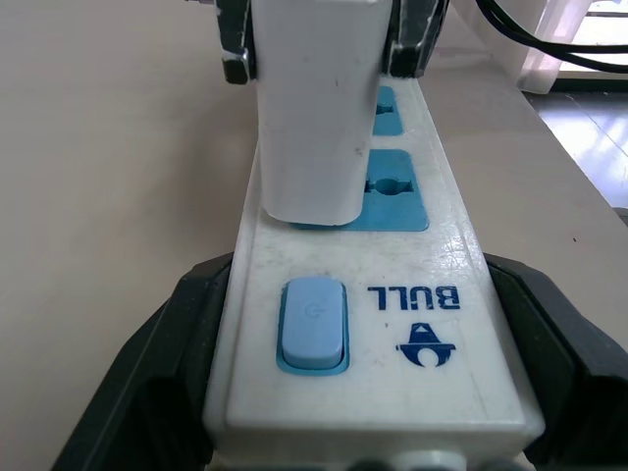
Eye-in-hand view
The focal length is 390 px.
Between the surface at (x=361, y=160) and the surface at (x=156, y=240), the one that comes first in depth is the surface at (x=361, y=160).
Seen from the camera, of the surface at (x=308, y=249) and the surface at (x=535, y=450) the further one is the surface at (x=308, y=249).
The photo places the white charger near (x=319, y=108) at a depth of 73 millimetres.
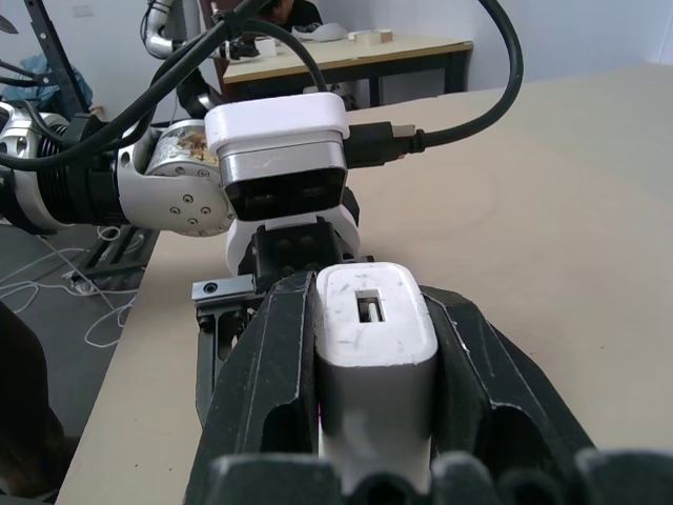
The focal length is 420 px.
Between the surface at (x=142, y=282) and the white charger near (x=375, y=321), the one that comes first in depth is the white charger near (x=375, y=321).
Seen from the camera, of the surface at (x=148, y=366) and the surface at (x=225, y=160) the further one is the surface at (x=148, y=366).
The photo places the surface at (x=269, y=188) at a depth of 146 millimetres.
